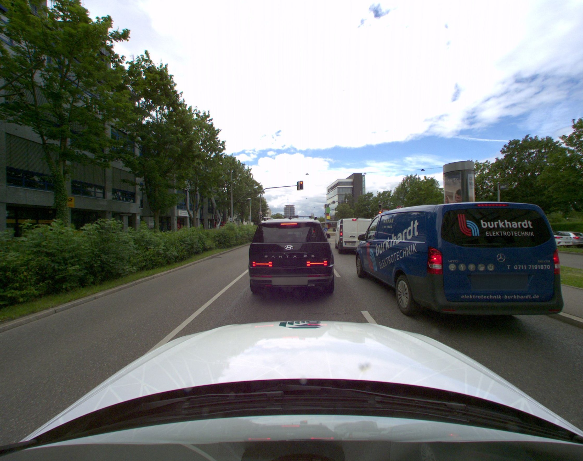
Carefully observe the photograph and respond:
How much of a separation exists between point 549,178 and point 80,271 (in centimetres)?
3612

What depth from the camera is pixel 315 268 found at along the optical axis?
5.01 m

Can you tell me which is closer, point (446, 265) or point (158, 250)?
point (446, 265)

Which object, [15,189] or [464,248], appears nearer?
[464,248]

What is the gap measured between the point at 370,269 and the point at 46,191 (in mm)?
19987

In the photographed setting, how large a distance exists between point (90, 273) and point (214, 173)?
21.0 meters

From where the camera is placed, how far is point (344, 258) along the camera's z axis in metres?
11.7

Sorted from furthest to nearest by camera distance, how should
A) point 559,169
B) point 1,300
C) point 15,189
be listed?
point 559,169, point 15,189, point 1,300

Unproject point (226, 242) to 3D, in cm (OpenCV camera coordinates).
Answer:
(-458, 82, 1802)

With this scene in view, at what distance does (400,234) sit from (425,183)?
153 feet

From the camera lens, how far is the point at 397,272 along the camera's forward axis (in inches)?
182

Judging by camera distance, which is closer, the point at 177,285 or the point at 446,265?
the point at 446,265

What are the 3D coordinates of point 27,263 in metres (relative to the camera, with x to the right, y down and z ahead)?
(-5.63, 0.69, 5.57)

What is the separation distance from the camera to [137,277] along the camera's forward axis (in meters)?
8.16

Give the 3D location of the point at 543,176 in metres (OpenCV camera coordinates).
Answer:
(25.01, -5.25, 24.47)

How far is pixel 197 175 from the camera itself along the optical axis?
28.5m

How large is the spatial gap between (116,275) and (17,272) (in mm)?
2952

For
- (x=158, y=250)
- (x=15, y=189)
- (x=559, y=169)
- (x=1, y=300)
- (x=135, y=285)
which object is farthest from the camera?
(x=559, y=169)

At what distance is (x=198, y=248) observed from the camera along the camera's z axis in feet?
46.6

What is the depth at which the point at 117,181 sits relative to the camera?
866 inches

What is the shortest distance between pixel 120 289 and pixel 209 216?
38652mm

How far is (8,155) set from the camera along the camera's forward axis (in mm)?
13899

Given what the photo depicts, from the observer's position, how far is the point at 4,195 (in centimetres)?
1362
